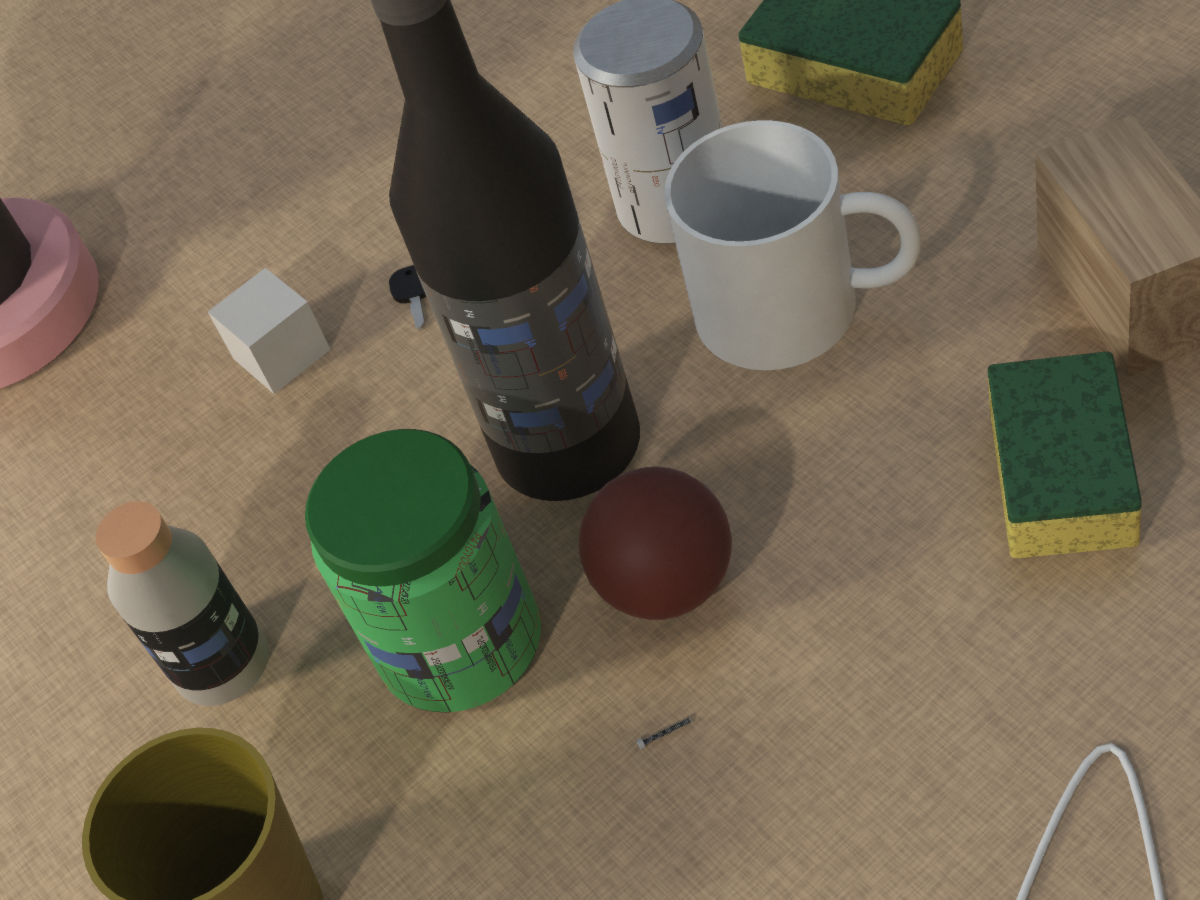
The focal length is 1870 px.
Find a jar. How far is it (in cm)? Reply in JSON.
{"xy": [423, 569], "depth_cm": 77.5}
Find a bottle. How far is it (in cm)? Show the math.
Position in the image: (181, 605)
Edge pixels: (133, 631), (223, 571)
Size in pixels = √((223 − 133)² + (631 − 571)²) = 108 px
Real size ≈ 4.8 cm
Depth = focal length × real size / size in pixels = 1870 × 4.8 / 108 = 83.1 cm
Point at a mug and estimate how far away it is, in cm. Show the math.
Position in the image: (787, 272)
Edge pixels: (684, 151), (850, 322)
Size in pixels = √((850 − 684)² + (322 − 151)²) = 238 px
Real size ≈ 12.1 cm
Depth = focal length × real size / size in pixels = 1870 × 12.1 / 238 = 95.1 cm
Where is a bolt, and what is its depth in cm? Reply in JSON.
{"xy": [662, 733], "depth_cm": 83.1}
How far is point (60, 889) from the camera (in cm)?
84.8
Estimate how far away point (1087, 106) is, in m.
1.014
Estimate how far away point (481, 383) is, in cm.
86.1
